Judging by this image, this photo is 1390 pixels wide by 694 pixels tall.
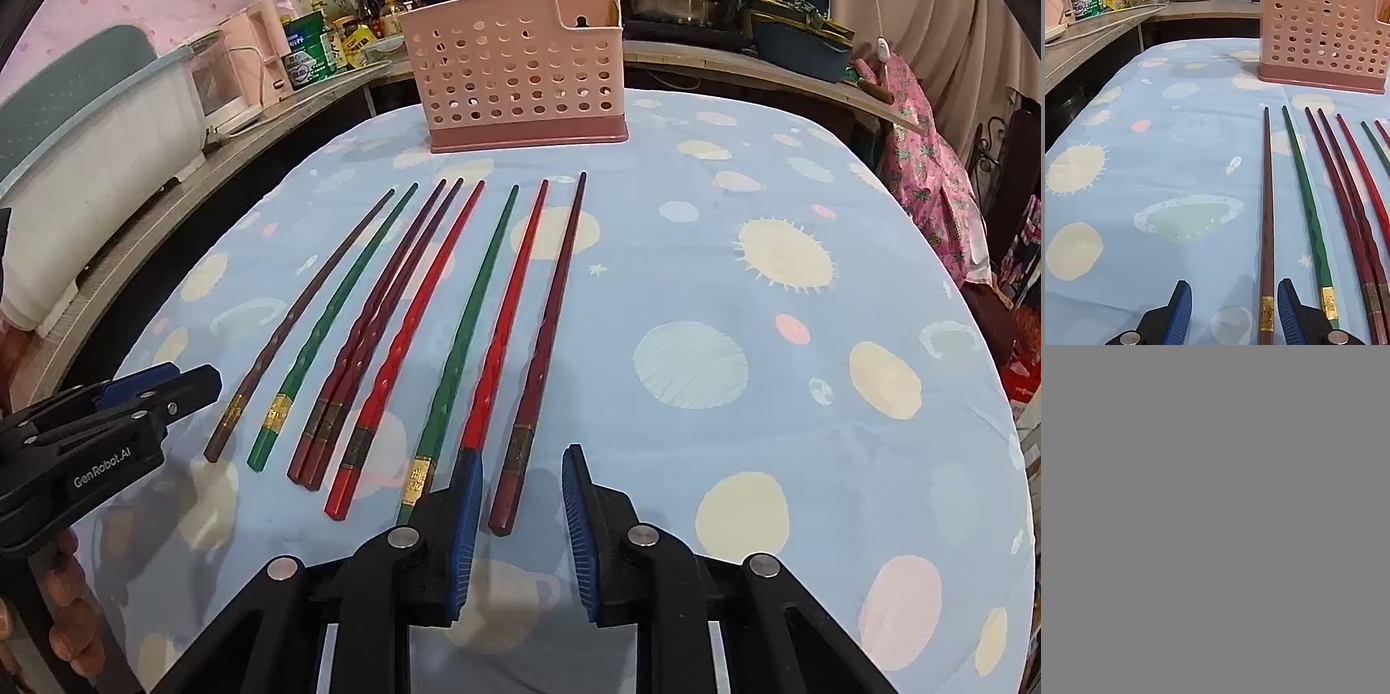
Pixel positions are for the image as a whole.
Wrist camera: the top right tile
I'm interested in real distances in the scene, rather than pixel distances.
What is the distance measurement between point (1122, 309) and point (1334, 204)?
159mm

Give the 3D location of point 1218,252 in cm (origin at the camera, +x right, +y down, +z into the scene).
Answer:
(0.0, 4.9, 16.3)

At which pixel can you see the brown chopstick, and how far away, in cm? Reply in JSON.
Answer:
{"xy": [1265, 233], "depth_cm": 16.9}

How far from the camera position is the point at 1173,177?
213mm

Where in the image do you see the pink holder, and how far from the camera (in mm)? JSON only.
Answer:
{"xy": [1326, 38], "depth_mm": 290}

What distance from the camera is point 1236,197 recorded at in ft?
0.638

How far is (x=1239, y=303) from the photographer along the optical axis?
137 mm

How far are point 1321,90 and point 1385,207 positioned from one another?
19.1 cm

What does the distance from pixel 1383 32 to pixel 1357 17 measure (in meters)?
0.042

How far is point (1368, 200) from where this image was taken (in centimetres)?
18.7

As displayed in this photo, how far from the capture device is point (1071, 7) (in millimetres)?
567

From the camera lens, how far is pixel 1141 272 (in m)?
0.154

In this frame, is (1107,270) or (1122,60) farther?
(1122,60)

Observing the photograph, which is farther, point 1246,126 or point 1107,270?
point 1246,126

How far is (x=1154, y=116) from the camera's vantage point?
0.933ft

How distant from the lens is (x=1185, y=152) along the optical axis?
236 millimetres

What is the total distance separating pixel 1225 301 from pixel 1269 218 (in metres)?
0.065

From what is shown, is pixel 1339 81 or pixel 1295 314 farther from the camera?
pixel 1339 81

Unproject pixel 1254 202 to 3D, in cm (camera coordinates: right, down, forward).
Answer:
(2.6, 2.1, 19.1)
